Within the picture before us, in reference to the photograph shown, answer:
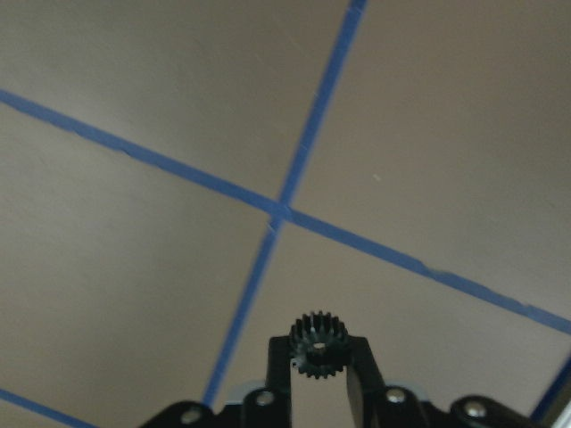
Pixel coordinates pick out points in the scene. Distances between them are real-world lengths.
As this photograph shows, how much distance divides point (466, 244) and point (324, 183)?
0.109 meters

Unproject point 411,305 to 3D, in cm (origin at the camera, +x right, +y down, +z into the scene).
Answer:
(8.9, 7.0, 30.4)

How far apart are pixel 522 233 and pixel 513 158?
0.053 meters

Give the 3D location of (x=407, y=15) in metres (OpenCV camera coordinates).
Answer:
(0.073, -0.122, 0.256)

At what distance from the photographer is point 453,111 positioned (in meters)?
0.269

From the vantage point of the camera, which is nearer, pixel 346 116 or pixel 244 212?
pixel 346 116

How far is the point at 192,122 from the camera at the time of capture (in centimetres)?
28.3

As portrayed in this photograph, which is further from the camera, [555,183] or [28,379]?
[28,379]

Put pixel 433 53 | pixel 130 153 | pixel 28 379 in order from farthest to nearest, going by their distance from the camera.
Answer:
pixel 28 379, pixel 130 153, pixel 433 53

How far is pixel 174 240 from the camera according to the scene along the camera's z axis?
30.5 cm

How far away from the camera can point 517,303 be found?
0.978 ft

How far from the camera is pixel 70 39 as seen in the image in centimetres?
27.5

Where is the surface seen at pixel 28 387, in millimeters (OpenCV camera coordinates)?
(-222, 150, 348)

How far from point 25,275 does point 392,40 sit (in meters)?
0.320

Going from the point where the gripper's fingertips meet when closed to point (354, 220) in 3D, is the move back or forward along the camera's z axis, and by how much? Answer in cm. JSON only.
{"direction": "forward", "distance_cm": 13.2}

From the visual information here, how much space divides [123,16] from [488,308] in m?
0.324

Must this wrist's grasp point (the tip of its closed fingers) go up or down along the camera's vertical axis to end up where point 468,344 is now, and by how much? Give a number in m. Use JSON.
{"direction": "down", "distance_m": 0.040}

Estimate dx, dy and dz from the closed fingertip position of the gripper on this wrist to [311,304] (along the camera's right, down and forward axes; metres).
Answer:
(0.005, 0.010, 0.150)

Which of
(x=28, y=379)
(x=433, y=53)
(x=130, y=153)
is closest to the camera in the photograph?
(x=433, y=53)

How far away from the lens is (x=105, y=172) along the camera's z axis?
296mm

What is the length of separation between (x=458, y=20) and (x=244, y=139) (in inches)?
6.10

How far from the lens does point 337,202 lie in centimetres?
28.9

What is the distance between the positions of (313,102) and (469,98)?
101mm

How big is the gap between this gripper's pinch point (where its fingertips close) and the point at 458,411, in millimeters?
64

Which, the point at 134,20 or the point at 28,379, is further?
the point at 28,379

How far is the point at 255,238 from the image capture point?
300 mm

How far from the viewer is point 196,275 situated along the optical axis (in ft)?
1.020
